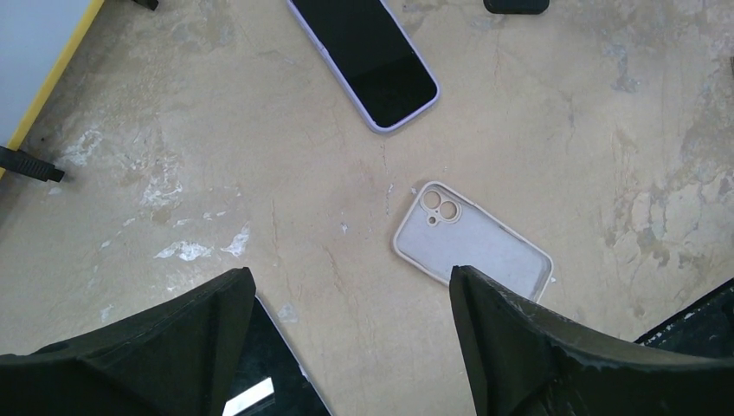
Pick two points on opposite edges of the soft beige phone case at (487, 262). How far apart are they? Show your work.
Actual size ≈ 15.3 cm
Endpoints: (408, 211), (540, 296)
Size in the image = √((540 − 408)² + (296 − 211)²) = 157 px
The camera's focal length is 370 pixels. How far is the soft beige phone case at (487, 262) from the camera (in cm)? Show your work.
Distance from the camera = focal length × actual size ÷ size in the image = 370 × 15.3 ÷ 157 = 36.1 cm
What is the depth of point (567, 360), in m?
0.07
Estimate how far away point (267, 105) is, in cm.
31.2
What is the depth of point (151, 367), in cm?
8.2
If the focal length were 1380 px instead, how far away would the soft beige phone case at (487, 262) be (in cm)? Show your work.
Distance from the camera = focal length × actual size ÷ size in the image = 1380 × 15.3 ÷ 157 = 134.5 cm
